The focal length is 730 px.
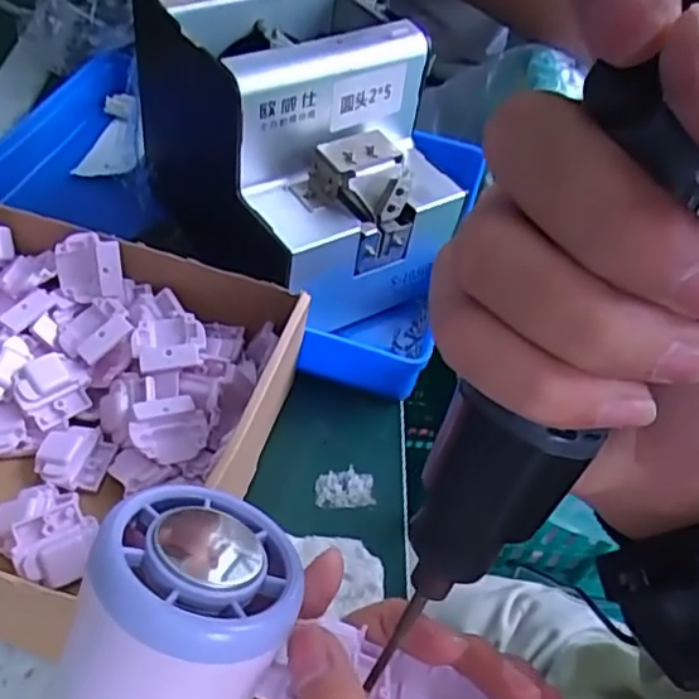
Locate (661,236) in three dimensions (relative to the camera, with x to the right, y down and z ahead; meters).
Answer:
(0.053, -0.019, 0.127)

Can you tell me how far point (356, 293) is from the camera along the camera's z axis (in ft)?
1.45

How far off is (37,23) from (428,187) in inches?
18.48

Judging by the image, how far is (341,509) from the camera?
1.241ft

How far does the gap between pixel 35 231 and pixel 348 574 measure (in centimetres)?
25.9

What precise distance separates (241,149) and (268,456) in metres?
0.17

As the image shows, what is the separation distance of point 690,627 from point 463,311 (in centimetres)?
13.1

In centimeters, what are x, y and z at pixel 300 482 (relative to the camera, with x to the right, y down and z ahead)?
(-2.6, 7.2, 38.7)

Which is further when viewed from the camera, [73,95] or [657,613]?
[73,95]

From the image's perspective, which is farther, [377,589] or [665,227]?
[377,589]

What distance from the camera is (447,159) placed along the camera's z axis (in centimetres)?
57.3

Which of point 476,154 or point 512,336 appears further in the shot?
point 476,154

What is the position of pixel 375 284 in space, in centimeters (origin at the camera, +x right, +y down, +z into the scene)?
(1.5, -3.9, 44.3)

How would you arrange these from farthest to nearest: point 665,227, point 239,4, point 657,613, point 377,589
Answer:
point 239,4
point 377,589
point 657,613
point 665,227

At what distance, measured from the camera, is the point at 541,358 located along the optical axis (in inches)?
5.43

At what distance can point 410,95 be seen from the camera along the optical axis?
0.44m

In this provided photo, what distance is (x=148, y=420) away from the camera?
35.7cm

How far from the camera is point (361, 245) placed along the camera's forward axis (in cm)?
40.8

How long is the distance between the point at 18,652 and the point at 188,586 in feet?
0.58

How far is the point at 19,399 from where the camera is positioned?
359 millimetres

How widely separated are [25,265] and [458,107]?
1.378 ft

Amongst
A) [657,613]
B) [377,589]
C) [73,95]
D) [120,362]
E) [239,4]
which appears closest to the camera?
[657,613]

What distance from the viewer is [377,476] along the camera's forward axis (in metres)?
0.40
